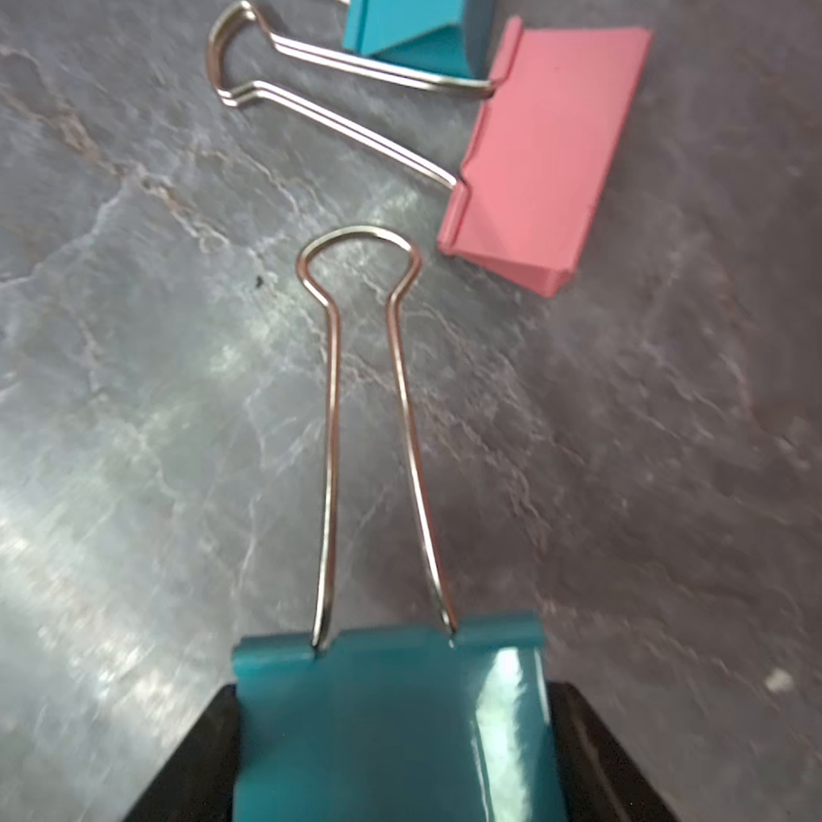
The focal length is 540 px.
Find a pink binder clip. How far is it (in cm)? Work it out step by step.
Location: (560, 86)
Endpoints: (210, 33), (609, 167)
Apparent span = sqrt((609 - 210)**2 + (167 - 33)**2) = 421 px
Physical span ~ 9.9 cm
Distance = focal length * physical span / apparent span = 540 * 9.9 / 421 = 12.7 cm
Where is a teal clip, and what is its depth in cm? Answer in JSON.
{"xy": [396, 728], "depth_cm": 8.2}
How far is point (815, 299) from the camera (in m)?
0.14
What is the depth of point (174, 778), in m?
0.07
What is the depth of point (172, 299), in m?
0.13
